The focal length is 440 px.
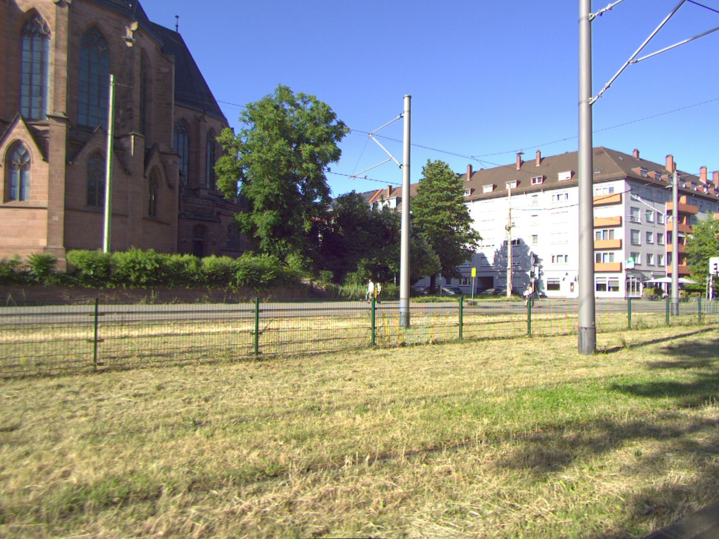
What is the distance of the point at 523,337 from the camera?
11687 millimetres

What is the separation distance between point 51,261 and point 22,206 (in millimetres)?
6887

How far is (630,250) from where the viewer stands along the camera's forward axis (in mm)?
59483

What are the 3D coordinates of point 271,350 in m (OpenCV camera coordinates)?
(-1.79, 1.58, 8.92)

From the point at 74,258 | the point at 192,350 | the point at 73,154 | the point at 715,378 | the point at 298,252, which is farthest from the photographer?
the point at 298,252

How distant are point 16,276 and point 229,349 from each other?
72.1 feet

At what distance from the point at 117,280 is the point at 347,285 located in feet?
57.4

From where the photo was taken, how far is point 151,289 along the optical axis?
26.9m

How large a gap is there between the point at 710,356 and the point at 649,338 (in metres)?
2.94

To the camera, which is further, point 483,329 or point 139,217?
point 139,217

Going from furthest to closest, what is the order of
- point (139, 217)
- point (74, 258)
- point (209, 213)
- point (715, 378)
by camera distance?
point (209, 213), point (139, 217), point (74, 258), point (715, 378)

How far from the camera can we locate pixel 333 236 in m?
43.2

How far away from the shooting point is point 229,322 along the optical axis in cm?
1543

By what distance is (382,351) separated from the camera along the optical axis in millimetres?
8976

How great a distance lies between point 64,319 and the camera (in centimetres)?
1392

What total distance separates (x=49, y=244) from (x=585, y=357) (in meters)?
31.4

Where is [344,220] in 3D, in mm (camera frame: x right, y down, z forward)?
(-1449, -4478, 42220)

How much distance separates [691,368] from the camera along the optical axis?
7.86m

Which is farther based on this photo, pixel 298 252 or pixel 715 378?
pixel 298 252

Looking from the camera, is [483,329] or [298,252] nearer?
[483,329]

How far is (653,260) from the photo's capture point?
62866 mm

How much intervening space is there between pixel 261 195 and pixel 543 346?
1126 inches

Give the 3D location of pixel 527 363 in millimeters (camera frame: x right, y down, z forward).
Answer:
(3032, 1630, 8059)
